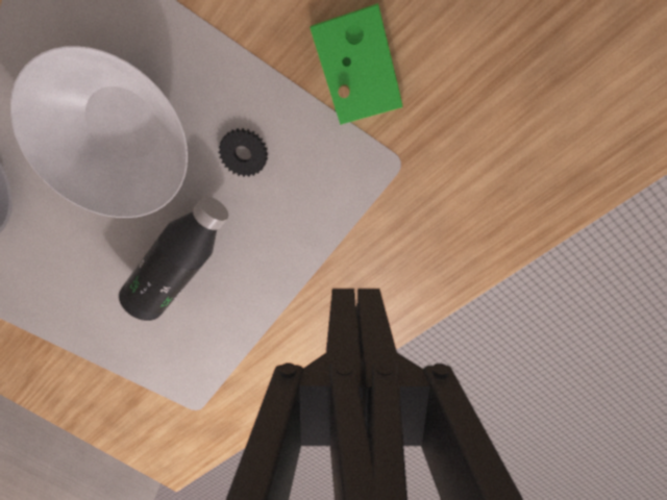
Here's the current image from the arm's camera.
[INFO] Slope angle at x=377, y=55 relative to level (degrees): 0
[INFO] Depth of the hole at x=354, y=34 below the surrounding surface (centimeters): 0.4
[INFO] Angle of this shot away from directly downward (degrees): 33
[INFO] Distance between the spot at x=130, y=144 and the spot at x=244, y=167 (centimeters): 10.7
